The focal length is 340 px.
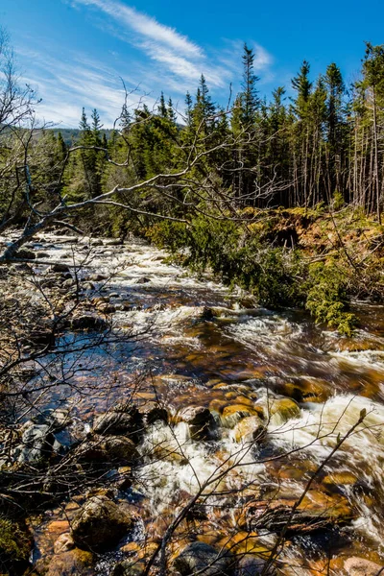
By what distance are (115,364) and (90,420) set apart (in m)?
2.00

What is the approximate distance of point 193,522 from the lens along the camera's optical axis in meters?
4.09

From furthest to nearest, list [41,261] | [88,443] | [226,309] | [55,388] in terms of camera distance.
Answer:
[226,309] → [55,388] → [88,443] → [41,261]

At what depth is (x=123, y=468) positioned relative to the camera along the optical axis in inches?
194

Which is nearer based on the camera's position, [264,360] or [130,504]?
[130,504]

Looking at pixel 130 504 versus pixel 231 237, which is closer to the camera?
pixel 130 504

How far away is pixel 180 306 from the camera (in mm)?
12258

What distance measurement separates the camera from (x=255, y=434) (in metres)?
5.46

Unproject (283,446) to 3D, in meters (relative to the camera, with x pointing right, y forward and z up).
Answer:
(1.48, 5.45, -2.56)

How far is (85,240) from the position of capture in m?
29.0

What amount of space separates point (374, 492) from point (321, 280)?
7838 millimetres

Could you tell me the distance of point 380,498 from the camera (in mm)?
4512

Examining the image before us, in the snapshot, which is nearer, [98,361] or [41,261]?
[41,261]

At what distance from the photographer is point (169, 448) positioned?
5.33 m

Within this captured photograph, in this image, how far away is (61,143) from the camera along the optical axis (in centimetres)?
5053

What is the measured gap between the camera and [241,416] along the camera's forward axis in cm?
587

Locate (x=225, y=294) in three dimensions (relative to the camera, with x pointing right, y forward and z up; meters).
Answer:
(1.40, 14.32, -0.26)

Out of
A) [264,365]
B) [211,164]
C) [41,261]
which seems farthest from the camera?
[264,365]

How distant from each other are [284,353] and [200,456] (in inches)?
176

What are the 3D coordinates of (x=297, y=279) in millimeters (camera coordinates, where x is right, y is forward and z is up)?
(3862, 12414, 300)

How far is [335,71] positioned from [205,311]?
39370 millimetres

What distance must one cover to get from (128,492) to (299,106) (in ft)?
138

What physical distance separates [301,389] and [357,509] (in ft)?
9.51
